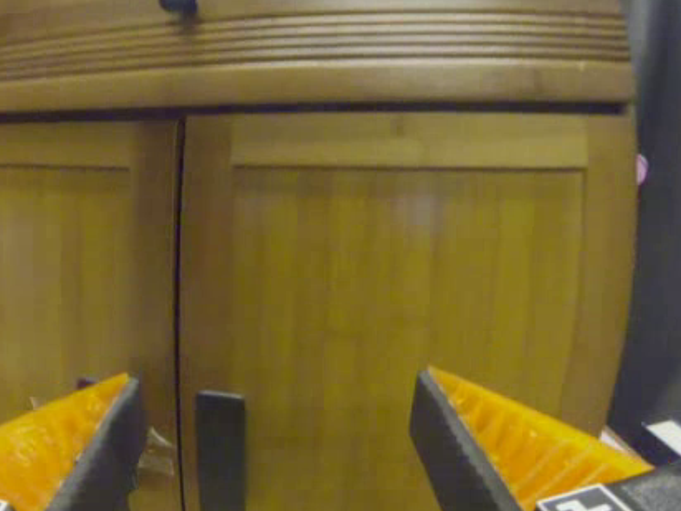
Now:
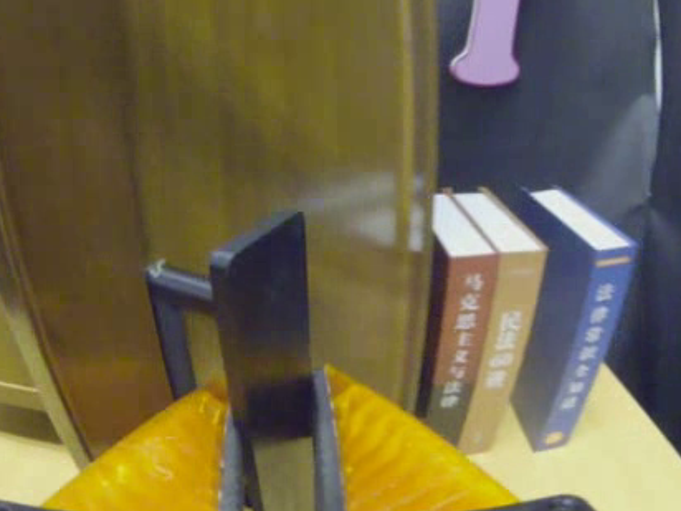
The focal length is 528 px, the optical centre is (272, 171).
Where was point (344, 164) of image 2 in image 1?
hidden
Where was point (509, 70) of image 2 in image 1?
hidden
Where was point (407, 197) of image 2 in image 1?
hidden
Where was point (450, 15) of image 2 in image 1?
hidden
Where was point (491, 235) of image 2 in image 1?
hidden
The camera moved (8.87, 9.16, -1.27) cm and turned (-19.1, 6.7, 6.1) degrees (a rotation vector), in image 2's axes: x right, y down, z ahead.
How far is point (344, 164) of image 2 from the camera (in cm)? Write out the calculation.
In image 1: hidden, so can't triangulate
Depth ≈ 25.6 cm
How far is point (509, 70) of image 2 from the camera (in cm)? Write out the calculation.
In image 1: hidden, so can't triangulate
Depth ≈ 93.6 cm
